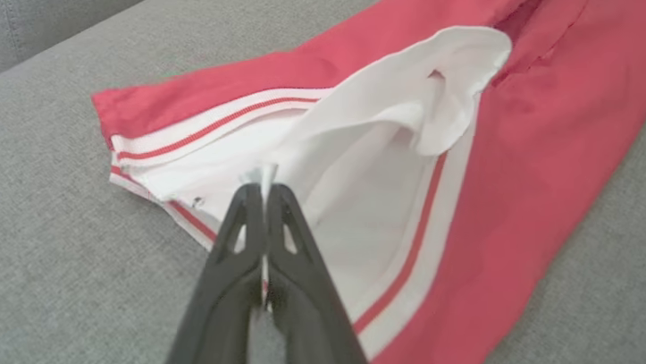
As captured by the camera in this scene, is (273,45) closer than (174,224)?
No

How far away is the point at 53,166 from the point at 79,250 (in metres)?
0.055

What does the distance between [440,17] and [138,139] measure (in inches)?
7.42

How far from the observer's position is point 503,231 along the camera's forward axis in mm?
192

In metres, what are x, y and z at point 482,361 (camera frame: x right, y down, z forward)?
(0.056, 0.063, 0.165)

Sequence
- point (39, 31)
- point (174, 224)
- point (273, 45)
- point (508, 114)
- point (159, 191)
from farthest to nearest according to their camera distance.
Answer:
point (39, 31) → point (273, 45) → point (508, 114) → point (174, 224) → point (159, 191)

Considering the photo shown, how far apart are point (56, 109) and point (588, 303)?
27.6cm

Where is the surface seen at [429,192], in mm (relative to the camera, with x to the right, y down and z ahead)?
(43, 4, 186)

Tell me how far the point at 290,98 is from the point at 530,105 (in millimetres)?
127

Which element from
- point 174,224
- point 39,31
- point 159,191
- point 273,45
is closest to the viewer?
point 159,191

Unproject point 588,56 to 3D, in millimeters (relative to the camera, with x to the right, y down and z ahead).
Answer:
(152, -73, 267)

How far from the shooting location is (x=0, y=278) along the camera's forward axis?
0.543ft

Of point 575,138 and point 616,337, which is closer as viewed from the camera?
point 616,337

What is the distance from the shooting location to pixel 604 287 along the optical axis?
0.654ft

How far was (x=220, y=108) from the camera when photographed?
198 millimetres

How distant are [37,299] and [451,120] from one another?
0.577ft

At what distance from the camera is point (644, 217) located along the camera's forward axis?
0.731 ft

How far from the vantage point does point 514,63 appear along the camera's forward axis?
0.817 ft

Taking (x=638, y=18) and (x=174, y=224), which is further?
(x=638, y=18)

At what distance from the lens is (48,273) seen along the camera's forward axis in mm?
169

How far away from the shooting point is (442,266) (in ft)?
0.586

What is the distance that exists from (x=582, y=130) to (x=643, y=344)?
0.102 metres

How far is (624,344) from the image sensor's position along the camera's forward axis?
0.187 m
